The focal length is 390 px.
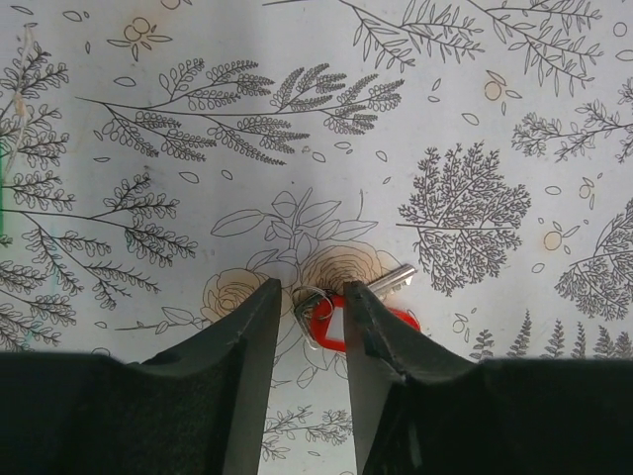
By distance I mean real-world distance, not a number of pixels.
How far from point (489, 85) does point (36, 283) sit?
185 mm

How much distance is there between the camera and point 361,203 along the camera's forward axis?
0.151m

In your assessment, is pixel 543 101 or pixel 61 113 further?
pixel 543 101

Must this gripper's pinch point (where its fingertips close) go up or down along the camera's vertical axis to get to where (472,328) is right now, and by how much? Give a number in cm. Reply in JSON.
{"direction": "down", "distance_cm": 2.0}

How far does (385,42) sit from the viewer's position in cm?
14.1

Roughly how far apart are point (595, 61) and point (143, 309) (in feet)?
0.681

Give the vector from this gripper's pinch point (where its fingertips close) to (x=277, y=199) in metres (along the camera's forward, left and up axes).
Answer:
(-0.005, 0.012, 0.035)

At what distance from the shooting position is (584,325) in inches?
7.25

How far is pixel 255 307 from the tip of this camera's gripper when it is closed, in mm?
41

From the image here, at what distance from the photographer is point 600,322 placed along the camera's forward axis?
18.6 cm

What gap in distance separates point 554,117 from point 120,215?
0.176m

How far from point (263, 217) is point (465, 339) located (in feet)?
0.347

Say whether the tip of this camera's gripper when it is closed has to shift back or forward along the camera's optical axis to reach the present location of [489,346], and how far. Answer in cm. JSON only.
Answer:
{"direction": "forward", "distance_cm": 2.7}

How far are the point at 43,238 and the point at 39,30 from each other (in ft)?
0.220

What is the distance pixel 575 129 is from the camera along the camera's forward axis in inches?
6.41

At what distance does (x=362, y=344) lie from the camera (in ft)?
0.286

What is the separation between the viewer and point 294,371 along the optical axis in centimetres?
15.9

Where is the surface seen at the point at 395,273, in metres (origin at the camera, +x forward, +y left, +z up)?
(0.159, -0.032, -0.013)

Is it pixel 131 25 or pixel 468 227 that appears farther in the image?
pixel 468 227

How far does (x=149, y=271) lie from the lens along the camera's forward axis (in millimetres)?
141

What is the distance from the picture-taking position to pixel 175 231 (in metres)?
0.140

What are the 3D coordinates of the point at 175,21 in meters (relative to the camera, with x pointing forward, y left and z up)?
(0.127, 0.048, 0.074)

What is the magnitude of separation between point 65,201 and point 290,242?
3.12 inches

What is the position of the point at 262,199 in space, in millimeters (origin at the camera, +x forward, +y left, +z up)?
(143, 21, 16)

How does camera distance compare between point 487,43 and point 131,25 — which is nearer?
point 131,25
